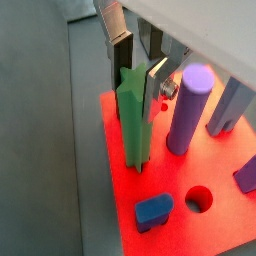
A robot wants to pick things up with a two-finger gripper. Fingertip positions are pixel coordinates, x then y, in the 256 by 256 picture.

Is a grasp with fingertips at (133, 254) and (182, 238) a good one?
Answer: No

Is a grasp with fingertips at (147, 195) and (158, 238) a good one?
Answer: Yes

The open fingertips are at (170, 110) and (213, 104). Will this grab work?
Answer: Yes

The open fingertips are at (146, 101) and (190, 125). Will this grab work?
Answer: No

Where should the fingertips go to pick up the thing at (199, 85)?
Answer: [[167, 93], [213, 114]]

